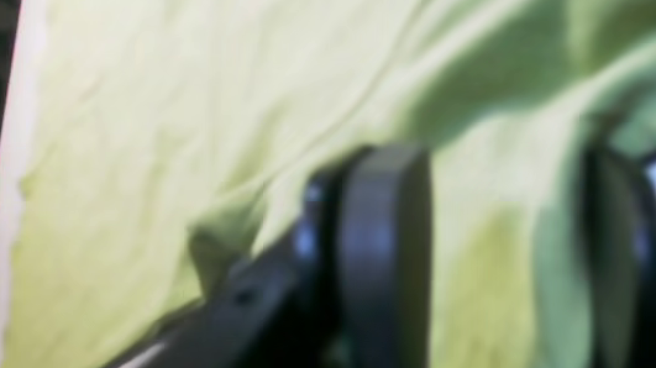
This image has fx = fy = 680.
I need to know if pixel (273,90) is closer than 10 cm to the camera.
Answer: No.
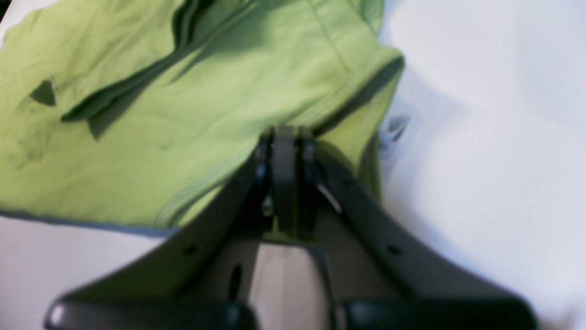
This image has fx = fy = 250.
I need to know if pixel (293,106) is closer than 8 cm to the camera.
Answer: No.
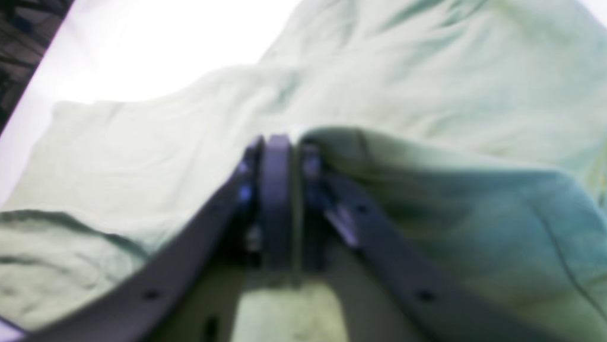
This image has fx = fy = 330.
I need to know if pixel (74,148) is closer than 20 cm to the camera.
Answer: No.
